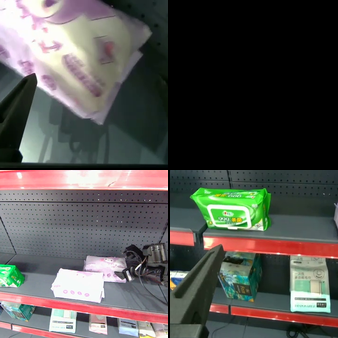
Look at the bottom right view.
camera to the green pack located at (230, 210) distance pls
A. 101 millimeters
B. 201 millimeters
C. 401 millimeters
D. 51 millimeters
C. 401 millimeters
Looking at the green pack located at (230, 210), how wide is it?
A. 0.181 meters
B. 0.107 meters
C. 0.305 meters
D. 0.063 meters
B. 0.107 meters
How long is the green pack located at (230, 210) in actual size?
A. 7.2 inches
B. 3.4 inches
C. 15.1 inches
A. 7.2 inches
